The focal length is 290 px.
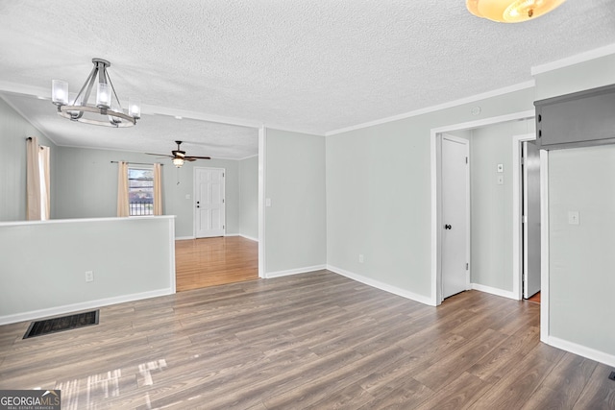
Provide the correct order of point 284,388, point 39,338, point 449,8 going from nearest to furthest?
point 449,8 < point 284,388 < point 39,338

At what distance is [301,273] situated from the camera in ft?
16.1

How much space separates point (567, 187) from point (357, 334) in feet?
7.37

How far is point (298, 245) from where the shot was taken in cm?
491

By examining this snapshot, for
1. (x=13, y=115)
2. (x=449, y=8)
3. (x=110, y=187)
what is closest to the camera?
(x=449, y=8)

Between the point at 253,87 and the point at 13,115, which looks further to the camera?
the point at 13,115

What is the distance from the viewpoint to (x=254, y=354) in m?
2.40

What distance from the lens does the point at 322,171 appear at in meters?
5.18

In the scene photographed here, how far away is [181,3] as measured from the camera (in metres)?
1.66

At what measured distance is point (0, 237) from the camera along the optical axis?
9.61 feet

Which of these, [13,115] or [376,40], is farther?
[13,115]

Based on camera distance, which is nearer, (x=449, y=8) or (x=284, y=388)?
(x=449, y=8)

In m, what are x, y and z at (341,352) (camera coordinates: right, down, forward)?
(0.29, 1.26, 2.44)

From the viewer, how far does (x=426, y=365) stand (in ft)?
7.39

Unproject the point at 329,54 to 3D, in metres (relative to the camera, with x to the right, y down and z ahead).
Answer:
(0.17, -1.19, 2.25)

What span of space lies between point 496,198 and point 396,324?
2.35 meters

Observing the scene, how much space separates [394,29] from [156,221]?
350 cm

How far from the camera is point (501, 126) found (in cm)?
384

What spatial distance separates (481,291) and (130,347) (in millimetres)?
4316

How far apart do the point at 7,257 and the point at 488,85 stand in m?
5.22

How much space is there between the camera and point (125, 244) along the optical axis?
141 inches

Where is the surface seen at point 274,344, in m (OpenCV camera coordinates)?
(-0.30, 1.26, 2.58)

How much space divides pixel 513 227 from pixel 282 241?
3.30 metres
